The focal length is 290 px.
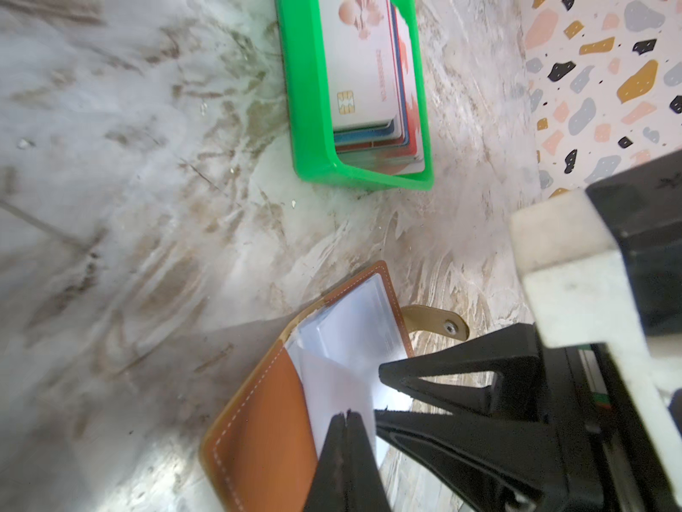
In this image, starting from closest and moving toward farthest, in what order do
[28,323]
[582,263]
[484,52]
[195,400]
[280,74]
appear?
[582,263] < [28,323] < [195,400] < [280,74] < [484,52]

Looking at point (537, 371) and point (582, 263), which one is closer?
point (582, 263)

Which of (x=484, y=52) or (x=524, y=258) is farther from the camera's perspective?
(x=484, y=52)

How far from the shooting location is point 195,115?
0.136 m

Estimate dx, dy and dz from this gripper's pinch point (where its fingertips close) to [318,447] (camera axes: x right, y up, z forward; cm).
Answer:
(-1.1, -2.9, 4.0)

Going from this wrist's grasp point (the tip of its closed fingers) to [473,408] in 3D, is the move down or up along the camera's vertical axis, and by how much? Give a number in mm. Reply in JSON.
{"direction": "down", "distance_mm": 25}

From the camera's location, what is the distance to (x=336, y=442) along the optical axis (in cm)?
7.8

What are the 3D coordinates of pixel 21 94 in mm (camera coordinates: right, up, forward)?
(-105, 50, 99)

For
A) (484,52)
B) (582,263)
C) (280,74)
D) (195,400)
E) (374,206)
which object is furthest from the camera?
(484,52)

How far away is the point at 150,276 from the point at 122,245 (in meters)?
0.014

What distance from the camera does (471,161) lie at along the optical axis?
346 millimetres

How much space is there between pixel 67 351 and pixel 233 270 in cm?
6.3

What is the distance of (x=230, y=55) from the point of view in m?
0.150

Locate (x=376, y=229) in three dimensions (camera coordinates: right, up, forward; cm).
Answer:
(2.6, 1.8, 21.4)

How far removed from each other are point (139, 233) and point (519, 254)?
133 millimetres

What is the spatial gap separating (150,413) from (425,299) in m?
0.205

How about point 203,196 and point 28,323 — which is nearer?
point 28,323

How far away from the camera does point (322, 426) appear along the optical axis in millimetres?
131

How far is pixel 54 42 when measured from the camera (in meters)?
0.106

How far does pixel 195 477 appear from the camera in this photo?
11.9 centimetres

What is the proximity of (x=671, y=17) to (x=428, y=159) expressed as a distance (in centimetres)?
64.2

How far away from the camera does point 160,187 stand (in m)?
0.122

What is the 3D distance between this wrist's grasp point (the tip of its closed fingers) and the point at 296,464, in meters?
0.048

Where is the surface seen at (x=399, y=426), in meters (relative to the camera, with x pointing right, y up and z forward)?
(0.027, -0.073, 0.128)

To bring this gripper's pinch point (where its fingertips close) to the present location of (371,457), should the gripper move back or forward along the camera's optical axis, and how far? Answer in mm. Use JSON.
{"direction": "back", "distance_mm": 20}

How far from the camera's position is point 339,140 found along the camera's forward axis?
0.171 m
